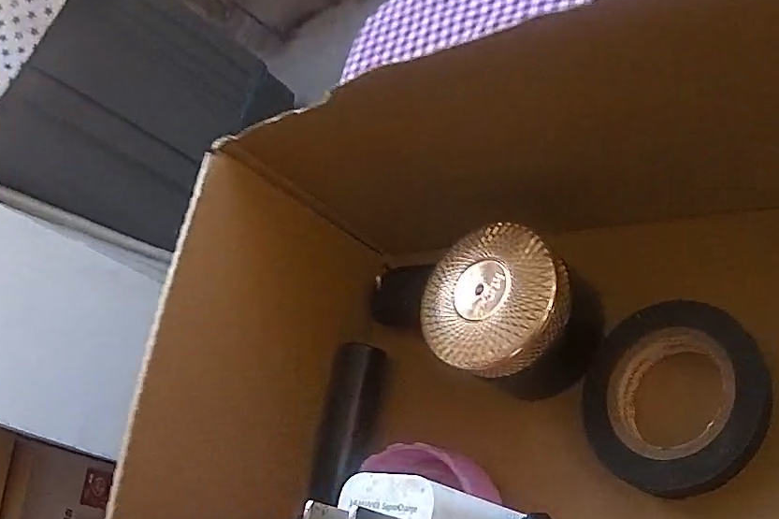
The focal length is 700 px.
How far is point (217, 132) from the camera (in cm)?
117.1
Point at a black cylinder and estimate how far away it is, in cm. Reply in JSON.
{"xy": [349, 410], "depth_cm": 30.3}
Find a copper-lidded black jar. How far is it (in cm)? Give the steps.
Position in the image: (494, 312)
Endpoints: (460, 369), (564, 263)
Size in pixels = √((564 - 460)² + (369 - 263)²) = 148 px
True size ≈ 5.1 cm
Distance from the camera = focal length · true size / size in pixels = 700 · 5.1 / 148 = 24.1 cm
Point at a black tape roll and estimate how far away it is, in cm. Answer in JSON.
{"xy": [676, 415], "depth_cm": 22.6}
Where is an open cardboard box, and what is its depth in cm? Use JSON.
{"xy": [615, 121], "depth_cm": 20.3}
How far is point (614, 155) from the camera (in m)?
0.220
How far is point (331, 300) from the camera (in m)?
0.313
